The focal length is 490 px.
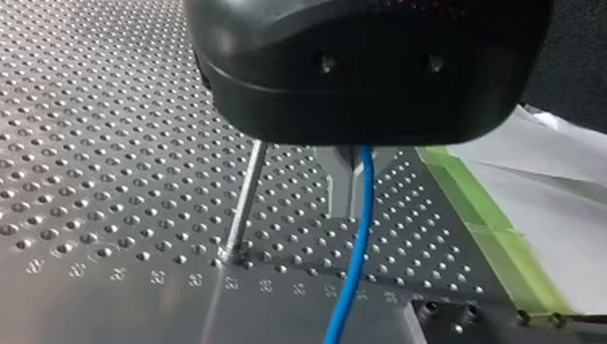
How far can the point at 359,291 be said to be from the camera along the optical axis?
302 millimetres

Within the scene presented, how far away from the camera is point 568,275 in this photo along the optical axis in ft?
1.26

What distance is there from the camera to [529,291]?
1.152ft

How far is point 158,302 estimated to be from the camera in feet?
0.83

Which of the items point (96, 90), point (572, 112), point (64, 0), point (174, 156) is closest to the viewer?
point (174, 156)

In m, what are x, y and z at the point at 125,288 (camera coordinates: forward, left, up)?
(0.256, 0.092, -0.060)

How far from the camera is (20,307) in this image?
230 mm

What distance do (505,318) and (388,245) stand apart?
0.09 metres

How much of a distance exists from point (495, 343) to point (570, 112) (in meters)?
0.64

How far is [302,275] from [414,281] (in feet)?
0.26

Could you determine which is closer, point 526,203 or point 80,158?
point 80,158

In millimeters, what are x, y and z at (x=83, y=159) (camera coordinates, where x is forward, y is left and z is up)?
(342, 150, 8)

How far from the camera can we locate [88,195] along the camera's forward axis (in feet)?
1.01

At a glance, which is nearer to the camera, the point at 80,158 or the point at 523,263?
the point at 80,158

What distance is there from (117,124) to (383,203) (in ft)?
0.71

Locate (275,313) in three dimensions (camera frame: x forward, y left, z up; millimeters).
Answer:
(269, 16, -78)

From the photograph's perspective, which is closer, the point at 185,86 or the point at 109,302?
the point at 109,302

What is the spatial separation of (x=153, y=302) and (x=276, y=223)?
10.7 cm

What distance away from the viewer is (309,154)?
430 millimetres

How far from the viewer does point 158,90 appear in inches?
17.91

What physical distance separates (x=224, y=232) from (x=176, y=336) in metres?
0.09

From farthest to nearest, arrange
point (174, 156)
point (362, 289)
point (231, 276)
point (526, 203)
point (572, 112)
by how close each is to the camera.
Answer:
point (572, 112)
point (526, 203)
point (174, 156)
point (362, 289)
point (231, 276)

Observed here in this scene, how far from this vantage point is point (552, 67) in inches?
31.75
